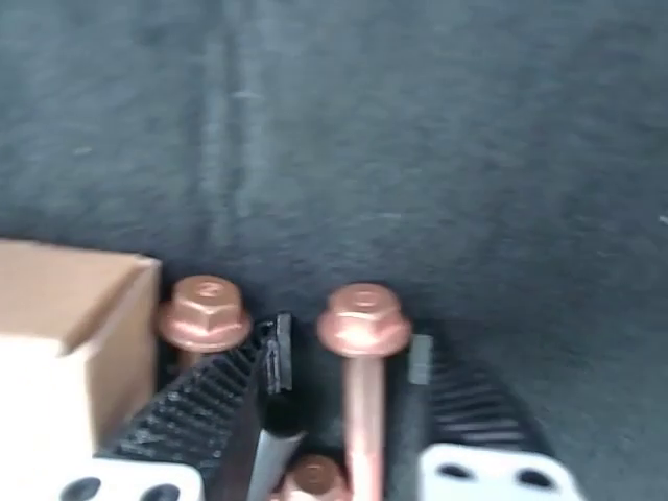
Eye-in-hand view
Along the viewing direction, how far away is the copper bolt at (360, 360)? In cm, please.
10.1 centimeters
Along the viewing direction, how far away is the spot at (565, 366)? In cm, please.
11.7 centimeters
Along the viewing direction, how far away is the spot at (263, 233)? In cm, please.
10.0 centimeters
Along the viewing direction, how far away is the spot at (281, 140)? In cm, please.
9.0 centimeters
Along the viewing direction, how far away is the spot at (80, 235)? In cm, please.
10.1 centimeters
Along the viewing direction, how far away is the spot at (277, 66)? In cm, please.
8.4 centimeters
